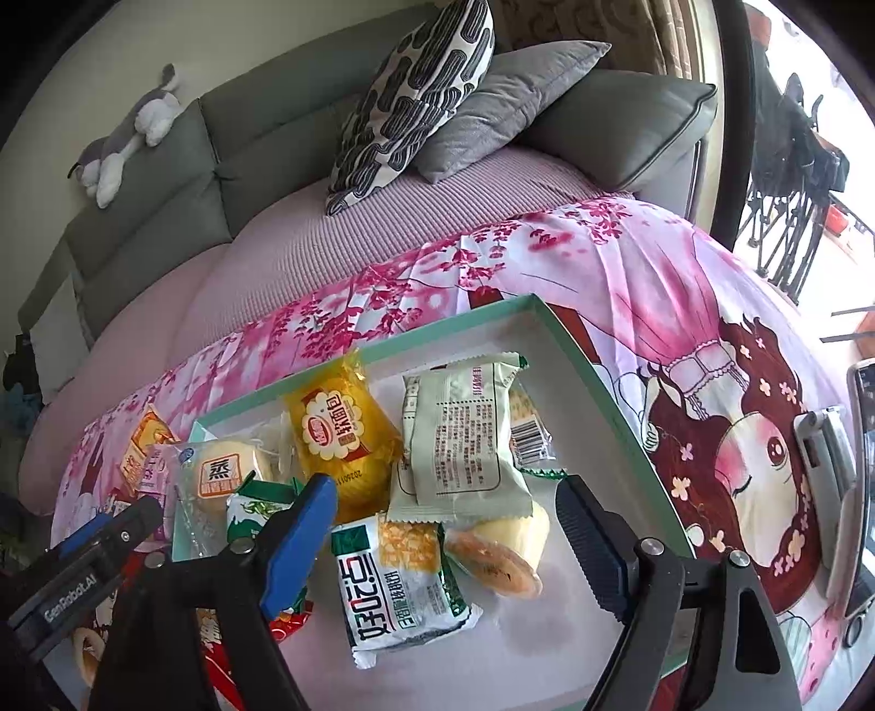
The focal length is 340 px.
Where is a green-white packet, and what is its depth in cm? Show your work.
Location: (466, 477)
Edge pixels: (411, 440), (510, 436)
Apparent span = sqrt((510 - 411)^2 + (440 - 436)^2) = 99 px
True span: about 4.5 cm
Distance = focal length * true span / apparent span = 340 * 4.5 / 99 = 15.5 cm
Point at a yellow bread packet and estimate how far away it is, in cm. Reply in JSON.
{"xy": [344, 438], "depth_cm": 17.0}
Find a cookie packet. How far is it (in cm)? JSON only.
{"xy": [402, 598], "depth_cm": 12.4}
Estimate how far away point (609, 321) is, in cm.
22.5
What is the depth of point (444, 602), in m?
0.121
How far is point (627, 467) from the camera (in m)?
0.151
